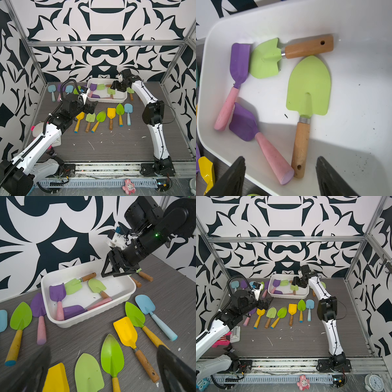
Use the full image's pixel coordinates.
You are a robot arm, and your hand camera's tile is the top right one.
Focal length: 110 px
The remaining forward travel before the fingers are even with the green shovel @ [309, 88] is 119 millimetres.
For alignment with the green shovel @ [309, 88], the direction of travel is right.
